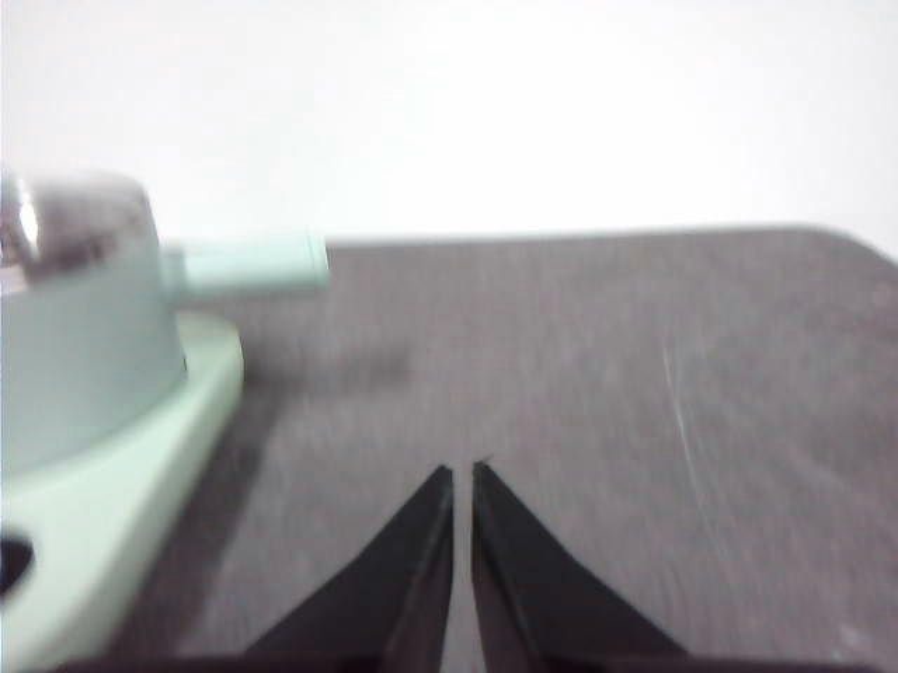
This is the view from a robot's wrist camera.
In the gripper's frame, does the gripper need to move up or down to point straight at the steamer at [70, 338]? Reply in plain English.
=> The gripper should go down.
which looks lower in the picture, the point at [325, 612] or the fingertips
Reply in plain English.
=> In the picture, the point at [325, 612] appears lower than the fingertips.
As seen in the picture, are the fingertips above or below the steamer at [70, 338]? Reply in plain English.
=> In the picture, the fingertips are below the steamer at [70, 338].
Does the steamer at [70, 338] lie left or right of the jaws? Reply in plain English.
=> Pretty sure it's left.
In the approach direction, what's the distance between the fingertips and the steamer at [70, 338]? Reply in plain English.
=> I'd say 14.7 centimeters.
